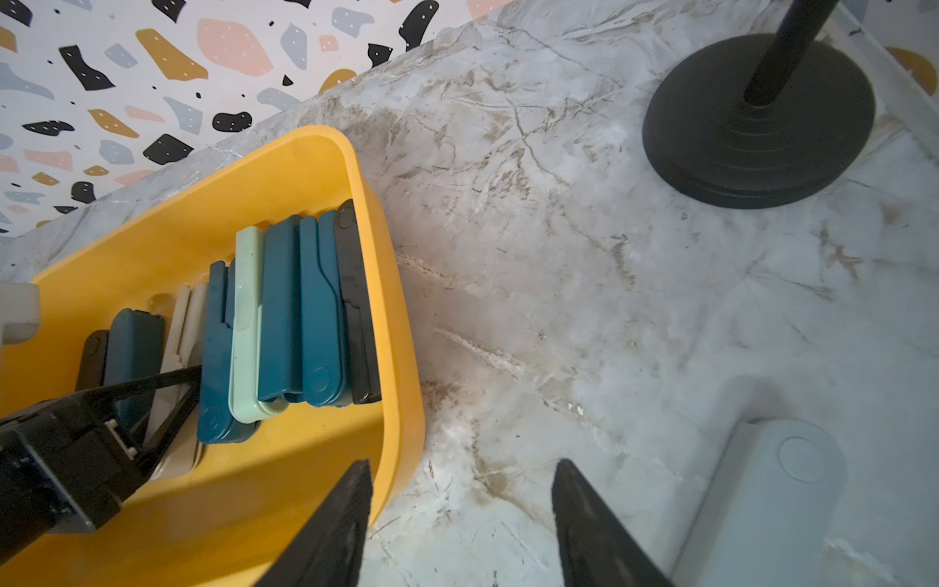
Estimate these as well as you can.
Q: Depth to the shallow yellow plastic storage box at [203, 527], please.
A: 243 mm
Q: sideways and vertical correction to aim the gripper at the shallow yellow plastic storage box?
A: 193 mm to the left, then 166 mm down
